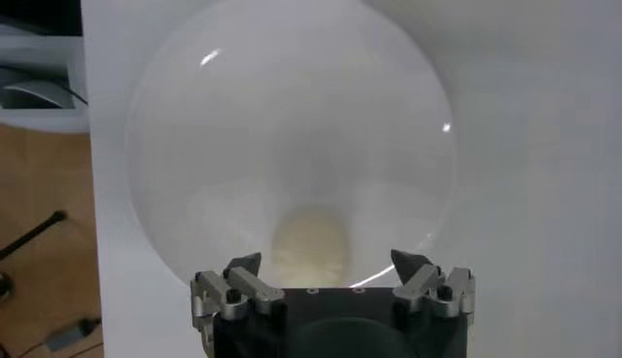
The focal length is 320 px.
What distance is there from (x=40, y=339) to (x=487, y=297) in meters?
1.37

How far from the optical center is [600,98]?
1.142 ft

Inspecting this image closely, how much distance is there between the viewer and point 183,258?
1.025 ft

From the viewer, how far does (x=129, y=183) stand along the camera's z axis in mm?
289

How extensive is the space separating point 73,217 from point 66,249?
0.11 meters

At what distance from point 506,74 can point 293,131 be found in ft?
0.77

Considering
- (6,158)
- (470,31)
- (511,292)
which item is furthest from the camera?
(6,158)

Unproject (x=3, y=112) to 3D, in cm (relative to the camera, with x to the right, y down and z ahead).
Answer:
(-74.1, -17.3, 75.8)

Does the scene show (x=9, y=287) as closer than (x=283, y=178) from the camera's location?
No

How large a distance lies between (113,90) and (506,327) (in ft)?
1.62

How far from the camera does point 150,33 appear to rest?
0.30m

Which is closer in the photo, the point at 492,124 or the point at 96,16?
the point at 96,16

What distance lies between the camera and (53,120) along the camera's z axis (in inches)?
30.67

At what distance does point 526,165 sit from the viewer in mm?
350

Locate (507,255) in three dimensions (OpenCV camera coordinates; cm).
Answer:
(22.0, 8.0, 36.0)

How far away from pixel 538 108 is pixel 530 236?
14.2 centimetres

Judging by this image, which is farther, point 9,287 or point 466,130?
point 9,287

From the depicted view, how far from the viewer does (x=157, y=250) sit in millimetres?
302

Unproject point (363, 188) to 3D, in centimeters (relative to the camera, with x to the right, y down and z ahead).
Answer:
(5.2, 0.3, 33.2)

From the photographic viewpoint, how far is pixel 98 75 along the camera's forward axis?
0.991 feet

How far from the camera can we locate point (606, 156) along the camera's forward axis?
356 millimetres

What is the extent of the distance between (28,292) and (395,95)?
1.32 meters

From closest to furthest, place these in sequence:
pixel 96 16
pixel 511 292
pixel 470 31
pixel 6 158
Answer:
pixel 96 16, pixel 470 31, pixel 511 292, pixel 6 158
